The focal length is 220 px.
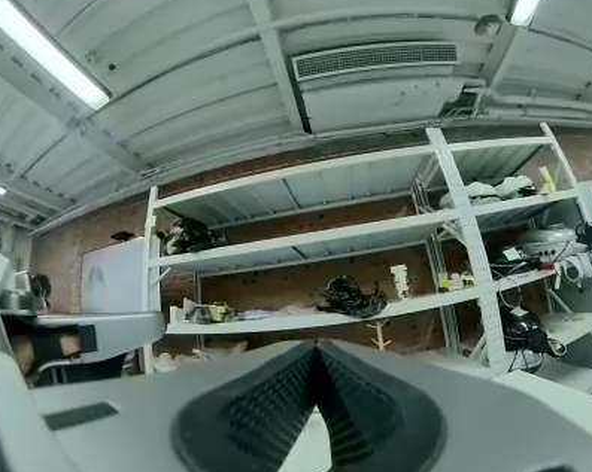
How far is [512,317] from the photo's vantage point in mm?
917

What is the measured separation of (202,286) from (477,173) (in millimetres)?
2570

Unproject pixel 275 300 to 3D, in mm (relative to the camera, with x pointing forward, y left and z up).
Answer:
(1798, 174, -521)

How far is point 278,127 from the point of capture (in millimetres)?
2296

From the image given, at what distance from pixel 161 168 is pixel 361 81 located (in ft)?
7.52

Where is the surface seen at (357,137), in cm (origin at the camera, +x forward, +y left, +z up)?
(200.0, -57.5, 94.9)

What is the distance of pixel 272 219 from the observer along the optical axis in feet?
6.51

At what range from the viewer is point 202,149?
2.42m

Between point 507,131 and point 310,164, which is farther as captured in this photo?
point 507,131

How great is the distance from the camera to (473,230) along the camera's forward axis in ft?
3.21

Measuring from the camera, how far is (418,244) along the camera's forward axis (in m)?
1.62

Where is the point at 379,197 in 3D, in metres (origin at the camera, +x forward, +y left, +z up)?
(1.769, -0.690, 0.324)

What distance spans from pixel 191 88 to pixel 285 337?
2.27 m

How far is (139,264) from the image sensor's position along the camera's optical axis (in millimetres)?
1719

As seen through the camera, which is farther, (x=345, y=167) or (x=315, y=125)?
(x=315, y=125)

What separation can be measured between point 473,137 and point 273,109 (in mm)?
2088

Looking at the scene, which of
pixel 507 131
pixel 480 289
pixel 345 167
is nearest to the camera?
pixel 480 289

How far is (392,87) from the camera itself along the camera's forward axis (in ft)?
4.86

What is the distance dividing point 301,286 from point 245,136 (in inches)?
68.17

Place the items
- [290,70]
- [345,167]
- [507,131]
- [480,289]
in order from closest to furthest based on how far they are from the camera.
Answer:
[480,289]
[345,167]
[290,70]
[507,131]

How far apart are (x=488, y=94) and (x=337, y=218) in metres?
1.85

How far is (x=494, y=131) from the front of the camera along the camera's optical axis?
5.832ft
